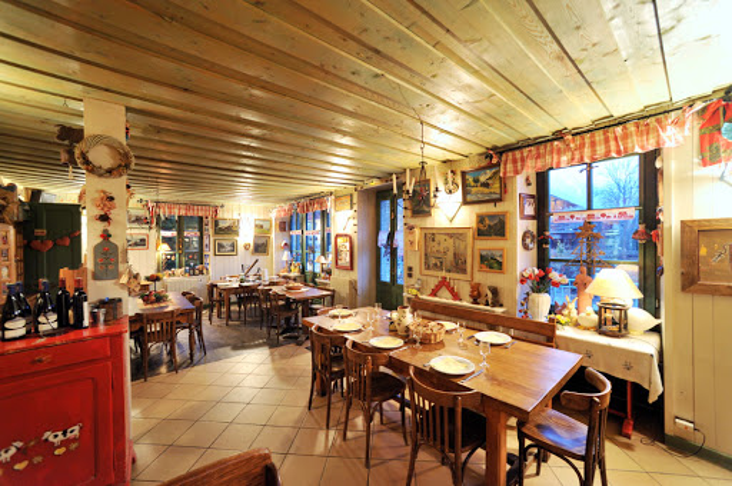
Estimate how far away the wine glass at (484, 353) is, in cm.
226.6
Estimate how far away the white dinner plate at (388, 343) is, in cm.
253.0
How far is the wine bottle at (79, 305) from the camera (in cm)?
202.5
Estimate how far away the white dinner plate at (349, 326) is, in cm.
299.9
